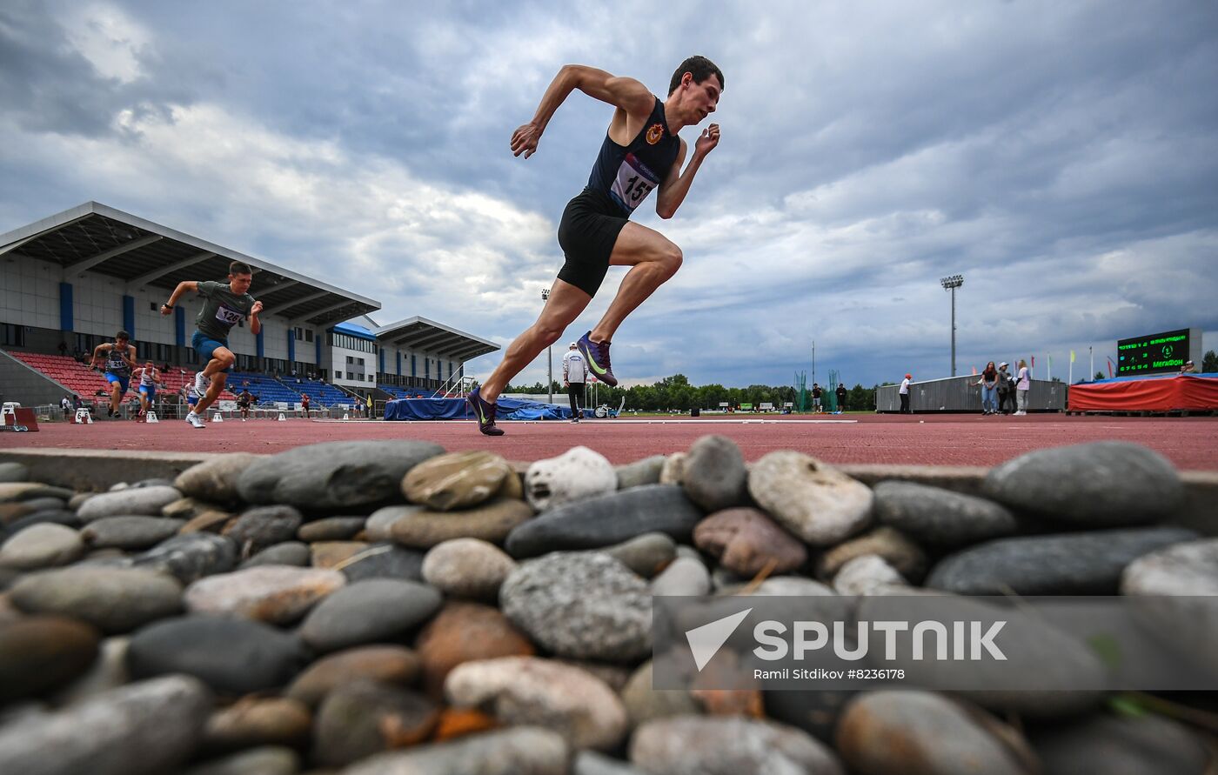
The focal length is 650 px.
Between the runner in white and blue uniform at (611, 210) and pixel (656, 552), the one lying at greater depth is the runner in white and blue uniform at (611, 210).
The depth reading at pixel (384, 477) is 1.87 m.
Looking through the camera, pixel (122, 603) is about 1.34 m away.
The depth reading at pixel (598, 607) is 1.38 m.
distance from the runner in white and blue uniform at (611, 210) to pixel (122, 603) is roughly 2.19 m
